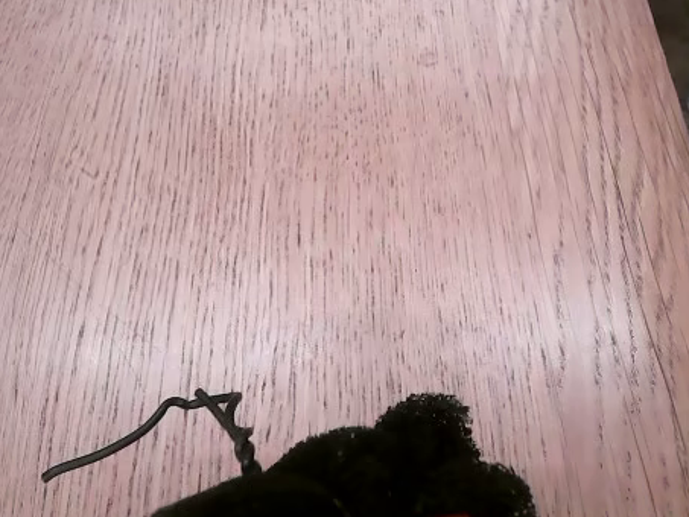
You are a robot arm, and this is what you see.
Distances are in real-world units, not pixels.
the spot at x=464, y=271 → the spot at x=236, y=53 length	3.4 in
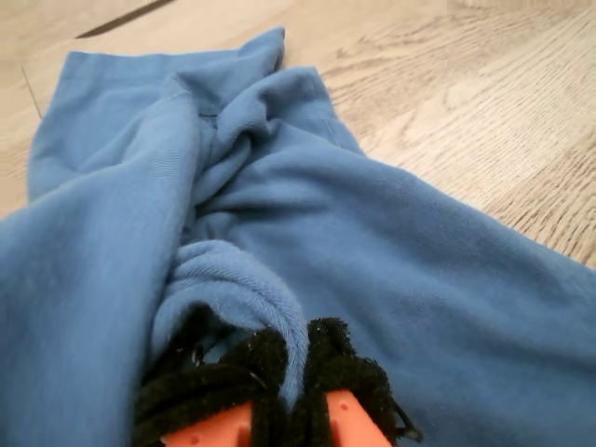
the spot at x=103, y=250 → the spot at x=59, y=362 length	1.4 in
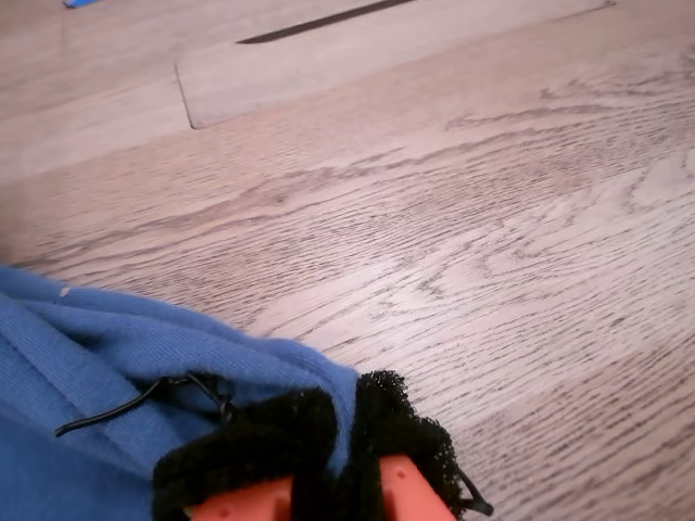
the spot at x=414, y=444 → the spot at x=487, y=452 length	2.3 in
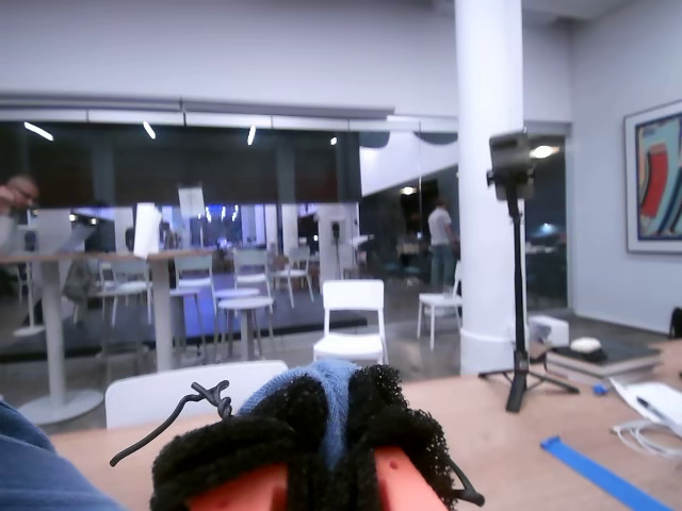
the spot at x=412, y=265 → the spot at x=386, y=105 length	56.4 in
